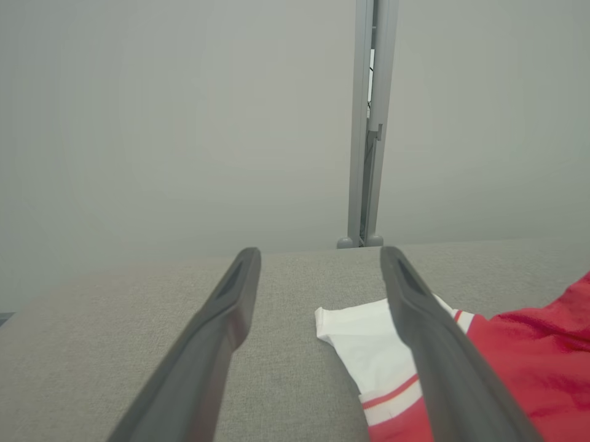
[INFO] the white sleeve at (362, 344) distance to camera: 245 millimeters
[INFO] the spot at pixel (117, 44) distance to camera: 567 millimeters
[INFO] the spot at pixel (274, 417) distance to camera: 207 millimeters
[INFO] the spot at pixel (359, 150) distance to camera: 652 millimeters
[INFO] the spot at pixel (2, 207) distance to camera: 693 millimeters
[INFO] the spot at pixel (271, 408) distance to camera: 214 millimeters
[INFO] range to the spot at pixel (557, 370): 180 millimeters
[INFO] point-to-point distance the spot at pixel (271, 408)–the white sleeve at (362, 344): 87 millimeters
